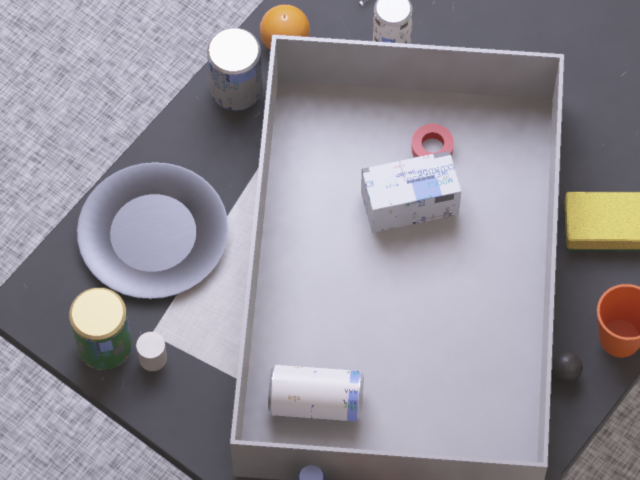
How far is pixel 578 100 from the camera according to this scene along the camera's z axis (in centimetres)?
329.0

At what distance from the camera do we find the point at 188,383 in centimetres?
310.6

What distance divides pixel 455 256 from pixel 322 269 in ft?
0.599

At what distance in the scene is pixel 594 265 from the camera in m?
3.178

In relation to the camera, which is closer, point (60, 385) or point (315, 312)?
point (315, 312)

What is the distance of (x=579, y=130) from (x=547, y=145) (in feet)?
0.173

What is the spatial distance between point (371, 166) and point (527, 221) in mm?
230

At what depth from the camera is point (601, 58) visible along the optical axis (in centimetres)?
332.0

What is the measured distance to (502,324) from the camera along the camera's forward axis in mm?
3138

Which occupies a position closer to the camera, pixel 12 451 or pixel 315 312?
pixel 315 312

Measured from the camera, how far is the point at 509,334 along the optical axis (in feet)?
10.273

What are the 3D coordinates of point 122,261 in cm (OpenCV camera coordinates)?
(-27.0, 2.9, 317.9)

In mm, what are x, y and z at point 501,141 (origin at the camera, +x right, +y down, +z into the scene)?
(254, -138, 3259)

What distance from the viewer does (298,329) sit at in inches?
123.45

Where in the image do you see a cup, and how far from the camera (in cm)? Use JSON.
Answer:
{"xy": [620, 320], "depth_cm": 313.8}

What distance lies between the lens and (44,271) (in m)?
3.178

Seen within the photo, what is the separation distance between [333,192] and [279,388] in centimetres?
33.3
